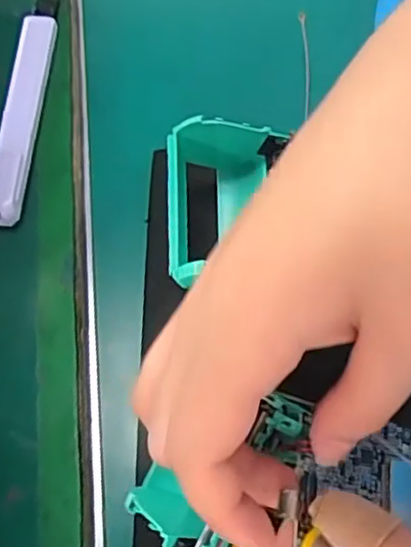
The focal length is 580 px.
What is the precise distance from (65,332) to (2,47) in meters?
0.156

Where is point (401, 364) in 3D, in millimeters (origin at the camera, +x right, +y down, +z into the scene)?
(50, 23, 144)

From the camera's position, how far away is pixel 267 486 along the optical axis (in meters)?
0.168

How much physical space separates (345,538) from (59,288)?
17.9cm

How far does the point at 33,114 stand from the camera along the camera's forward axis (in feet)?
1.021

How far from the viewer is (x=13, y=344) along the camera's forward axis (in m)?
0.275

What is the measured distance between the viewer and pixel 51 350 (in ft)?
0.891

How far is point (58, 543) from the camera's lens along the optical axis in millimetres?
235

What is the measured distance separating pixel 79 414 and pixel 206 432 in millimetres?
136

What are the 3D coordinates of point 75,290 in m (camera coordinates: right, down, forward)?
(-0.060, 0.010, 0.283)

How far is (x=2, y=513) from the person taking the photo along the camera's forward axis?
242mm

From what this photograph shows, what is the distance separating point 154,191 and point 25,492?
15.3 cm

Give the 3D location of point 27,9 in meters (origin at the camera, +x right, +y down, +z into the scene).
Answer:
(-0.089, -0.132, 0.345)

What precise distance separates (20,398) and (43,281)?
2.17 inches

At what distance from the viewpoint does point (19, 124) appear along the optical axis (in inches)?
12.05

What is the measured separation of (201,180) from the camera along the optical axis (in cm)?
30.3

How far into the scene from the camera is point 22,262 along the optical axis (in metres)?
0.289
